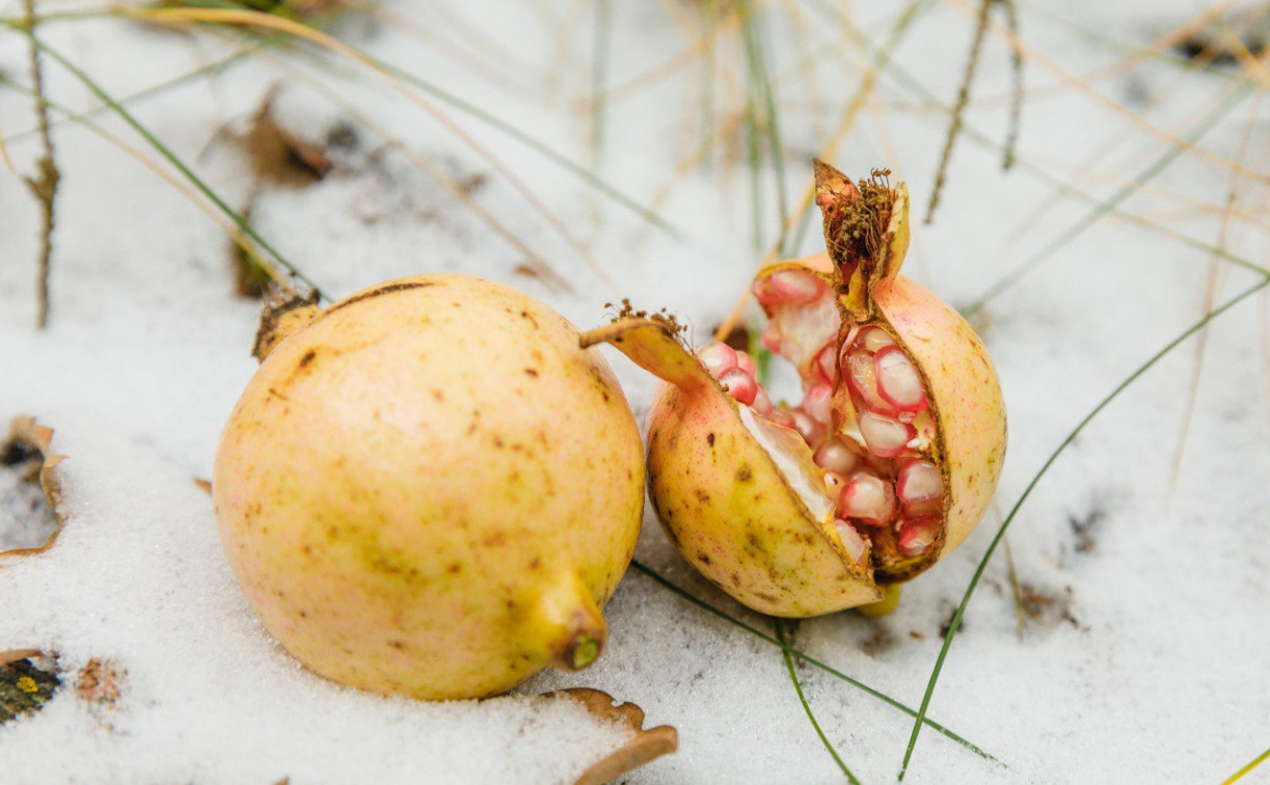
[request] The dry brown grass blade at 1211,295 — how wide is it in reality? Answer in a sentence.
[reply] I'd estimate 2 millimetres.
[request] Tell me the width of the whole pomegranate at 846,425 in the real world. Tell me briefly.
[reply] Close to 78 millimetres.
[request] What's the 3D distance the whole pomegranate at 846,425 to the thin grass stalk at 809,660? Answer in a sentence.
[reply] It's about 46 millimetres.
